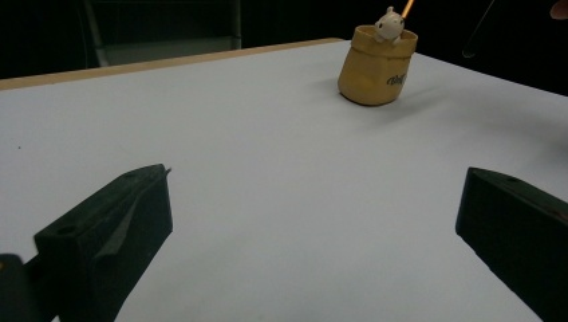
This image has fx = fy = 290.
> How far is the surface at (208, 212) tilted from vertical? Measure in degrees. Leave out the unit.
90
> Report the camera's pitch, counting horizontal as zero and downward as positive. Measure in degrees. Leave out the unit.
36
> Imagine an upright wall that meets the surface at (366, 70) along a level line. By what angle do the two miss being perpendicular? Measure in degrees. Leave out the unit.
83
